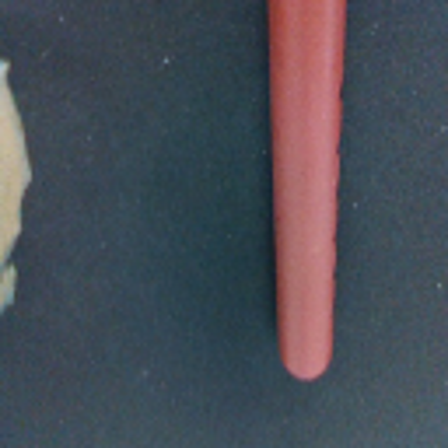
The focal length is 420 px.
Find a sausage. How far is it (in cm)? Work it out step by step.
Position in the image: (306, 176)
Edges: (274, 190), (337, 190)
Span in pixels = 337 - 274 = 63 px
Actual span: about 1.8 cm
Depth = focal length * actual span / span in pixels = 420 * 1.8 / 63 = 12.0 cm
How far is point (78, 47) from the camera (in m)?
0.119
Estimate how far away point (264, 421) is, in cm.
17.5
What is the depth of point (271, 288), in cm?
15.0
